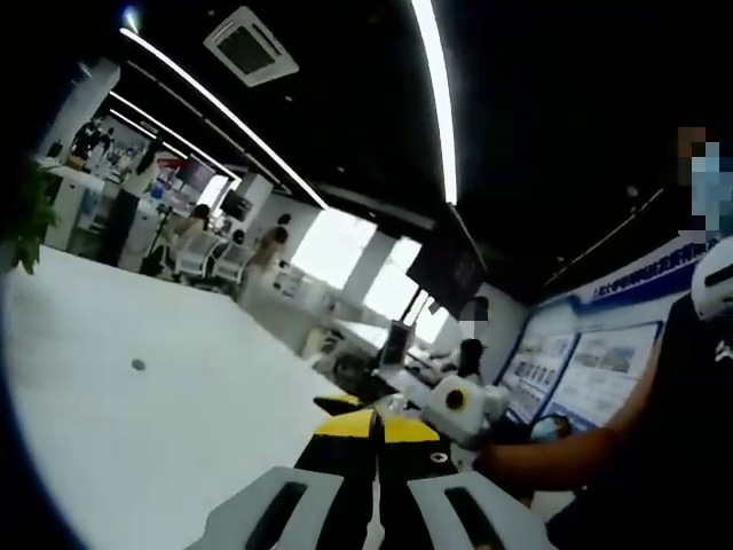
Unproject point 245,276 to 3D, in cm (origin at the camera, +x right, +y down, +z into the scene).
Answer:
(-186.7, -30.5, 303.7)

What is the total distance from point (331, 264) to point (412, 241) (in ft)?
5.92

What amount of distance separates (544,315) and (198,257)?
4.80m

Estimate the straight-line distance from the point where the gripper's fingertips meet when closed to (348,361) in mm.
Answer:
2334

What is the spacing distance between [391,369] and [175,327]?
909mm

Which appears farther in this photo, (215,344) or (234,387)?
(215,344)

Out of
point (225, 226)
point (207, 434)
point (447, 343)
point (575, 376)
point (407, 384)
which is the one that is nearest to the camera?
point (207, 434)

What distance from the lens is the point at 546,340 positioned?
8.462 ft

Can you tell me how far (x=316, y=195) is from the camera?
4822mm

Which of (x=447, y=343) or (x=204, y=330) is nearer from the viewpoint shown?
(x=204, y=330)

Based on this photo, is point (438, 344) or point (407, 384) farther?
point (438, 344)

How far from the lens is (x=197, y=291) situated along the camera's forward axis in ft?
2.99

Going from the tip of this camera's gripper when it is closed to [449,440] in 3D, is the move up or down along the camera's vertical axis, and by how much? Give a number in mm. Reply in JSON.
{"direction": "down", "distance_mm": 103}

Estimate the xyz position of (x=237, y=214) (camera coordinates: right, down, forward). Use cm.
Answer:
(-212.5, -125.9, 305.4)

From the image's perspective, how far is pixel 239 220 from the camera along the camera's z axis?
3.15m

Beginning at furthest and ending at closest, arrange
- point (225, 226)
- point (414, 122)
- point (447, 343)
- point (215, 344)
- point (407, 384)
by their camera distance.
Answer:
point (447, 343) > point (225, 226) > point (414, 122) > point (407, 384) > point (215, 344)

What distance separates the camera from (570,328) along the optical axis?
2.05 m

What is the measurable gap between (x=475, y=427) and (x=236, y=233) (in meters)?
3.51

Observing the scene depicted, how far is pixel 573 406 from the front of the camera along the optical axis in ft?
4.21

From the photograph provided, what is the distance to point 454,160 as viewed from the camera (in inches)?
70.22

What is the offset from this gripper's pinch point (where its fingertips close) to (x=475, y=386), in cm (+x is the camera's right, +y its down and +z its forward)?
(10.7, 4.5, 11.1)

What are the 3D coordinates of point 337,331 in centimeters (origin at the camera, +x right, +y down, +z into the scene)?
(-42.4, 34.0, 244.8)

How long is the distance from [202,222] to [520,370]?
14.626ft

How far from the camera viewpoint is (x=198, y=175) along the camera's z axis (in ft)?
7.16

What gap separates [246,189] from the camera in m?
4.89

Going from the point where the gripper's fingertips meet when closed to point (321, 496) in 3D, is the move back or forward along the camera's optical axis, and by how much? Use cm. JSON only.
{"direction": "back", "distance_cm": 8.0}

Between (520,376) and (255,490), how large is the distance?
3.57 meters
